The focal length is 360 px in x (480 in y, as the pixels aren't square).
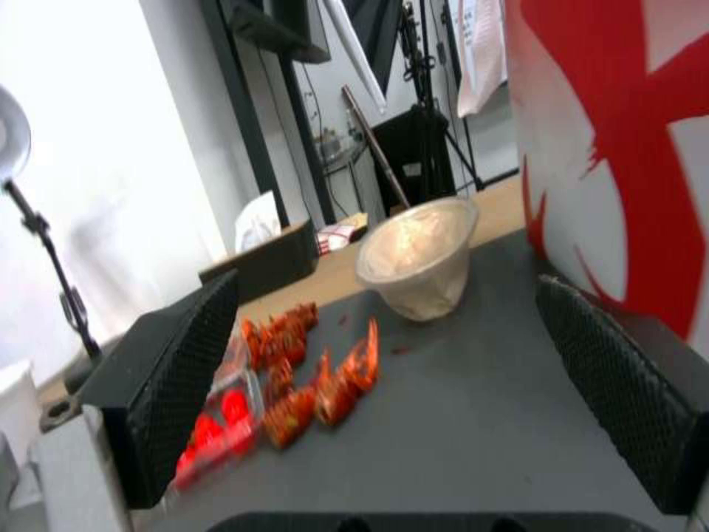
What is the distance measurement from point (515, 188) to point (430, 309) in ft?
1.278

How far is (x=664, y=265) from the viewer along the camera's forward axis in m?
0.194

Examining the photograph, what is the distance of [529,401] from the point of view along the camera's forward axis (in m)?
0.263

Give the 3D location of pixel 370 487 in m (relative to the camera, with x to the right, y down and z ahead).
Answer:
(0.011, 0.122, 0.260)

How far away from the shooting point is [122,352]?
8.1 centimetres

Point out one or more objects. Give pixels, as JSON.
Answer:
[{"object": "beige bowl", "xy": [419, 261]}]

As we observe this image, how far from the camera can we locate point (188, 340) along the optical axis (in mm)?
89

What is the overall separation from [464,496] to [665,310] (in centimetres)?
14.3

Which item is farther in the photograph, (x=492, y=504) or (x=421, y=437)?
(x=421, y=437)

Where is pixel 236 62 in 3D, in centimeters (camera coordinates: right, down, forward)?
(-29.0, -37.1, 86.9)

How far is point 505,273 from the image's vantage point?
0.427 metres

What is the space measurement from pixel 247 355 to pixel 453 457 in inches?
11.07

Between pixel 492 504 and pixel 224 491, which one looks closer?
pixel 492 504

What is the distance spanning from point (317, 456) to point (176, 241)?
24.94 inches

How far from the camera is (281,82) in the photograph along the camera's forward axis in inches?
50.60

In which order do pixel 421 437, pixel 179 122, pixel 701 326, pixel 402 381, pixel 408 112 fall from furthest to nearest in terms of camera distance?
pixel 408 112
pixel 179 122
pixel 402 381
pixel 421 437
pixel 701 326

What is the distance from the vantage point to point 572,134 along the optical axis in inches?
9.53

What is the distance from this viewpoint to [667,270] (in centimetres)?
19.3
